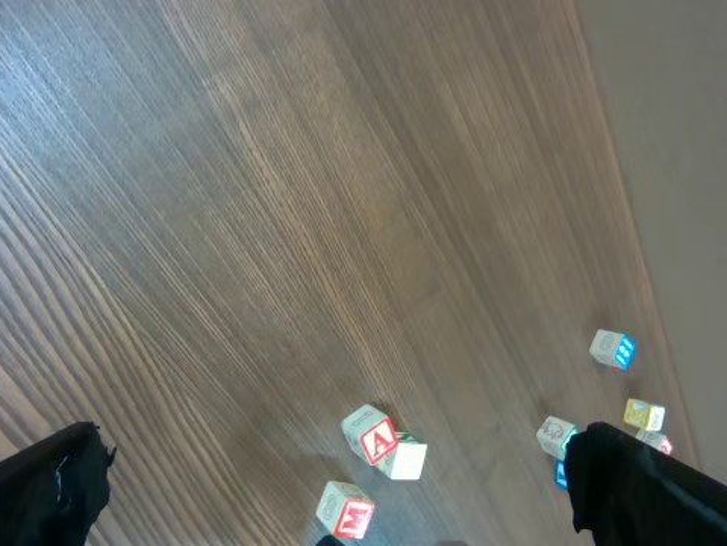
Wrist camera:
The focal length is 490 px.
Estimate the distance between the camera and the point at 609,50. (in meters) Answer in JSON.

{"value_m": 0.494}

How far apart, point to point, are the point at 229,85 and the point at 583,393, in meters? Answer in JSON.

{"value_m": 0.482}

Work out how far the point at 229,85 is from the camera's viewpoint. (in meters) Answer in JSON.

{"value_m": 0.323}

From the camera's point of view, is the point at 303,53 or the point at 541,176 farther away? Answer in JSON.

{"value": "point at 541,176"}

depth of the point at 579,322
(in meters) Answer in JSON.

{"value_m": 0.538}

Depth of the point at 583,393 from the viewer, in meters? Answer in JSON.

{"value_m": 0.555}

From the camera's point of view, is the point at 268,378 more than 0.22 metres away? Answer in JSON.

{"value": true}

